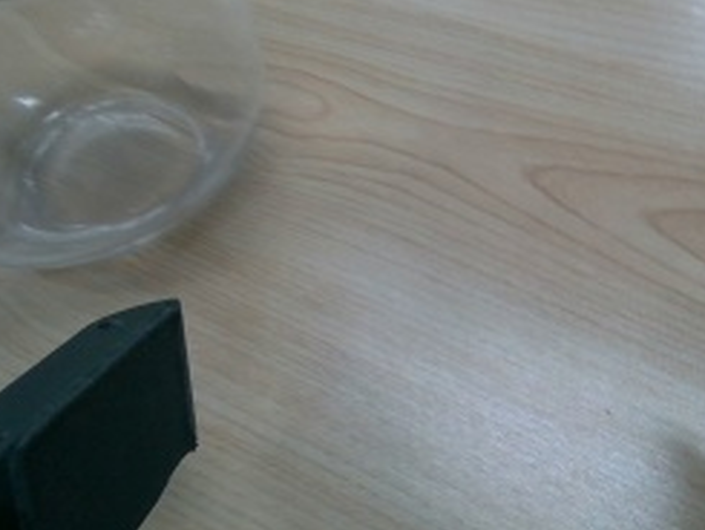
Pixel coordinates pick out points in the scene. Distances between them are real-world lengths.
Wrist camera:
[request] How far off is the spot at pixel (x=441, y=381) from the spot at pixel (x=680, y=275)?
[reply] ~5.4 centimetres
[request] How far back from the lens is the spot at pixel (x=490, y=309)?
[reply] ~12.2 centimetres
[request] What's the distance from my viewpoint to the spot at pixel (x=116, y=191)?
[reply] ~14.9 centimetres
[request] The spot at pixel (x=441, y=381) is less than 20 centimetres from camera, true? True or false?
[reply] true
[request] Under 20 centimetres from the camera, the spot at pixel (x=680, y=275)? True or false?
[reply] true
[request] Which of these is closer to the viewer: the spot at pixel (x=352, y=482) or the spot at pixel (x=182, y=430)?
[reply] the spot at pixel (x=182, y=430)
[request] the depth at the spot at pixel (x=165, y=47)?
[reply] ~18.0 centimetres
